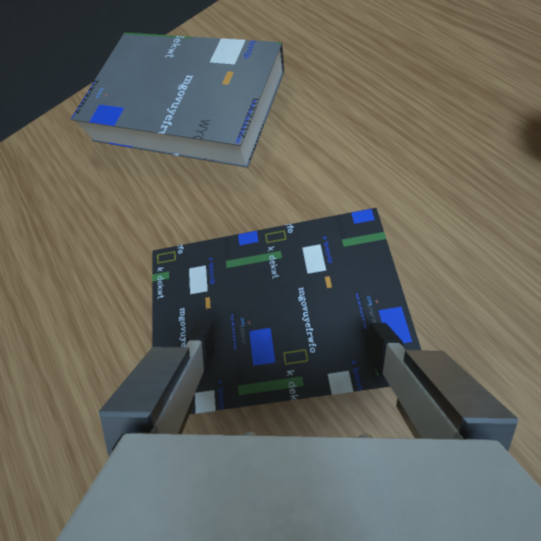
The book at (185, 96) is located 0.24 metres from the end effector's fingertips.
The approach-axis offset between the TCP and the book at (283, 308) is 0.03 metres.
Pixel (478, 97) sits 0.28 metres from the gripper's fingertips.
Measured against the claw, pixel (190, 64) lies left.
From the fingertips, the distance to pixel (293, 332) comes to 0.02 metres.
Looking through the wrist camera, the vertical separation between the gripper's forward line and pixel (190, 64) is 0.21 metres up.
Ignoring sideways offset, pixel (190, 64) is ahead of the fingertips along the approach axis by 0.16 metres.
